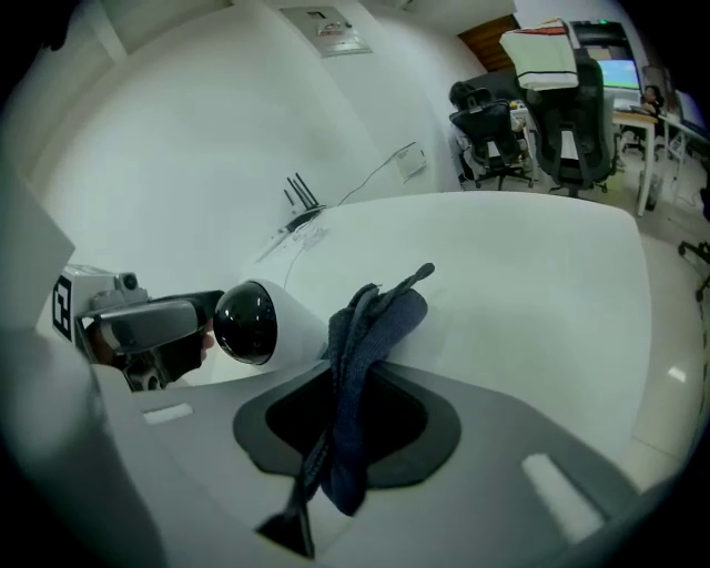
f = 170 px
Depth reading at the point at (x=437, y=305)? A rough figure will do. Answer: 14 centimeters.
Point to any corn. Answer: Not in the image.
